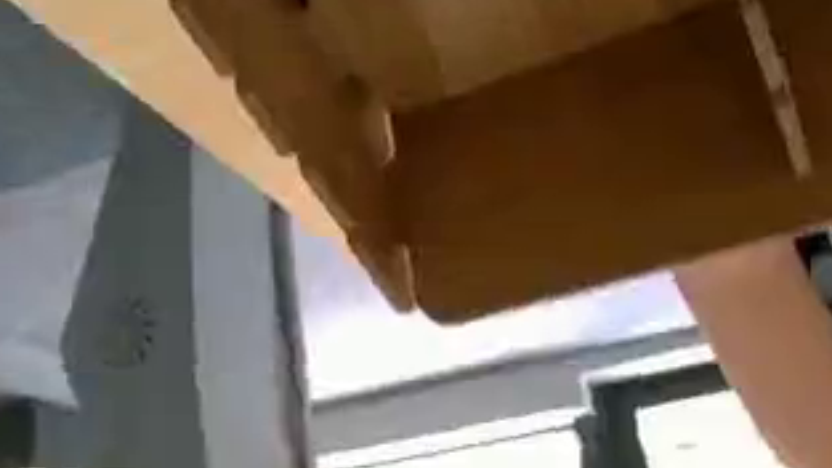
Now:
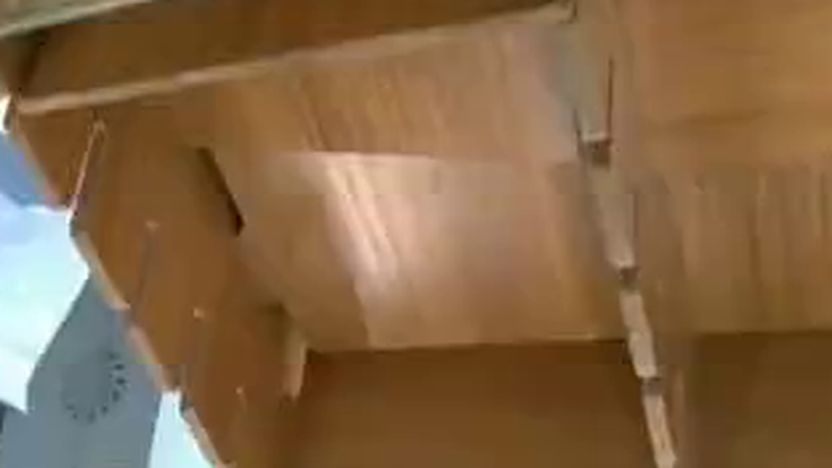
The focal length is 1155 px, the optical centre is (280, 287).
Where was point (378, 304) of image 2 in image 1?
[450, 45]
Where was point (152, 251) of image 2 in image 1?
[241, 28]
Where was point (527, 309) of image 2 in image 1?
[595, 7]
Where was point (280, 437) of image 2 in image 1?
[390, 196]
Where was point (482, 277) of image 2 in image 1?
out of view
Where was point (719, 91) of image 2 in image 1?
out of view
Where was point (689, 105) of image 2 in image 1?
out of view
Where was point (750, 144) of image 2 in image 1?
out of view
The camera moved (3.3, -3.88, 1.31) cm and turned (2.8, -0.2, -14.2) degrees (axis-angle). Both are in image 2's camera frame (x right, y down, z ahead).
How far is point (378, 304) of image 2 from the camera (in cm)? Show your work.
Same point in image 1: (450, 45)
Lens distortion: small
Without the rotation = (450, 45) rotated by (-2.8, 0.2, 14.2) degrees = (500, 152)
Parallax in y = 152 − 304 = -152 px
Pixels from centre = 152 − 287 = -135 px
Depth = (focal length × move down − pixels from centre × move ahead) ÷ parallax = (1155 × (-3.88) − (-135) × 1.31) ÷ (-152) = (-4481.4 − (-176.85)) ÷ (-152) = -4304.55 ÷ (-152) = 28.3 cm
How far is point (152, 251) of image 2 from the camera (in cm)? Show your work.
Same point in image 1: (241, 28)
Lens distortion: small
Without the rotation = (241, 28) rotated by (-2.8, 0.2, 14.2) degrees = (303, 85)
Parallax in y = 85 − 251 = -166 px
Pixels from centre = 85 − 287 = -202 px
Depth = (focal length × move down − pixels from centre × move ahead) ÷ parallax = (1155 × (-3.88) − (-202) × 1.31) ÷ (-166) = (-4481.4 − (-264.62)) ÷ (-166) = -4216.78 ÷ (-166) = 25.4 cm
